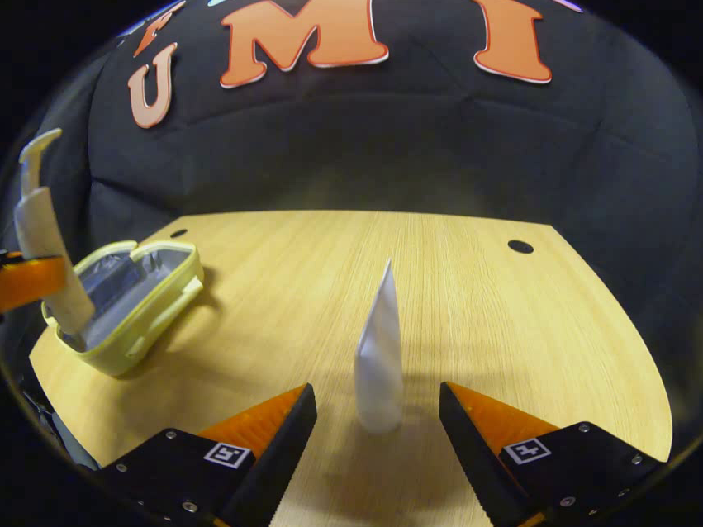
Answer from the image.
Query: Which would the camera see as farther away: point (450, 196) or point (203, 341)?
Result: point (450, 196)
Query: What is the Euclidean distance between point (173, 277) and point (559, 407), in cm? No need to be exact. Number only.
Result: 52
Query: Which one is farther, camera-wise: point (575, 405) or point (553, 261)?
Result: point (553, 261)
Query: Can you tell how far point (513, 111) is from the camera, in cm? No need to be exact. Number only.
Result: 37
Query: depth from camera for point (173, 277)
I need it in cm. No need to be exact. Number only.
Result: 32
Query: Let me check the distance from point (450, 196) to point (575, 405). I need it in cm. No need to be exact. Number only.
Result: 51
